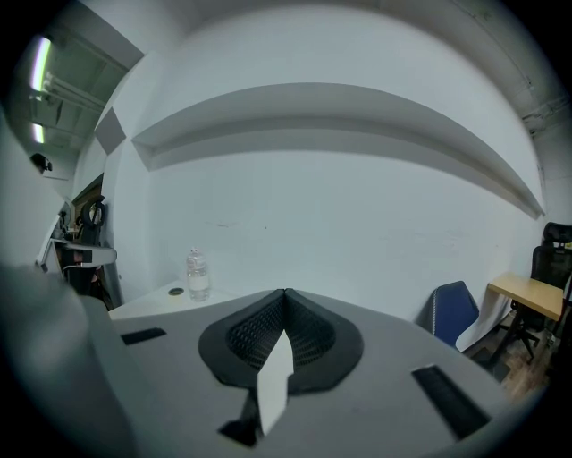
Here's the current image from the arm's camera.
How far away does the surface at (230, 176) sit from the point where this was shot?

~435 millimeters.

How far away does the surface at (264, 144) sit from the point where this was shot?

~409 millimeters.

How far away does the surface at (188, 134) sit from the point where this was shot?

~441 millimeters.

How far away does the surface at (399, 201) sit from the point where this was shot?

~370 millimeters.

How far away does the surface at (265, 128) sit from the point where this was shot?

~402 millimeters.

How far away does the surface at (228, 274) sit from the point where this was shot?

~473 millimeters.

